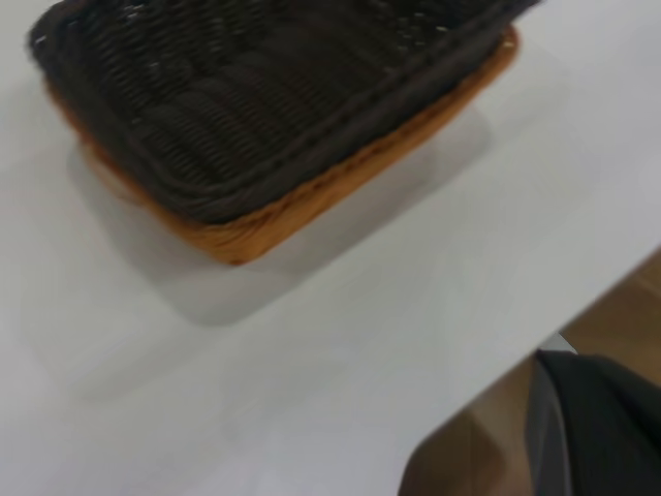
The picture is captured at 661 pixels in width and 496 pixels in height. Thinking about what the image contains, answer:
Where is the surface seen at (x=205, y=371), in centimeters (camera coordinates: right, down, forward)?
(-8.8, 7.7, 42.3)

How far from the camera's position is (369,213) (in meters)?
0.50

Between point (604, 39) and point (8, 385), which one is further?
point (604, 39)

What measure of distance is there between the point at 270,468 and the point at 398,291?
0.15 metres

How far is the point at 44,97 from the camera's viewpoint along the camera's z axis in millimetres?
532

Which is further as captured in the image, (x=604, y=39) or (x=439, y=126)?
(x=604, y=39)

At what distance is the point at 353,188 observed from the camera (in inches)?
17.37

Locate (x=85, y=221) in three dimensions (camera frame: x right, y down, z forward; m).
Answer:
(-0.187, -0.025, 0.474)

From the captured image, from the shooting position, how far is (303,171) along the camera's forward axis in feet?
1.23

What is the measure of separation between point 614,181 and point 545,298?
5.50 inches

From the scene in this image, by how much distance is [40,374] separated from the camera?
0.41 meters

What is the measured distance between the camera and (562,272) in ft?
1.59

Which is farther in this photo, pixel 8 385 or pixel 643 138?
pixel 643 138

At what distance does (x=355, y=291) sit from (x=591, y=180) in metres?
0.23

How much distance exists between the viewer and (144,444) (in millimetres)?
396

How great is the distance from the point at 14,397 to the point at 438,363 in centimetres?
27.6

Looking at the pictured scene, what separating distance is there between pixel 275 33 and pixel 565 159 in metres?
0.27

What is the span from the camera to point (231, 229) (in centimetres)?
37.4

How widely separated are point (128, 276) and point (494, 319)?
0.27 metres

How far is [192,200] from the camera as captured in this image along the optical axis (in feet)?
1.13

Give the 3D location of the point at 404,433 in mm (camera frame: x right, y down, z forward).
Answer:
(44, 116, 412)
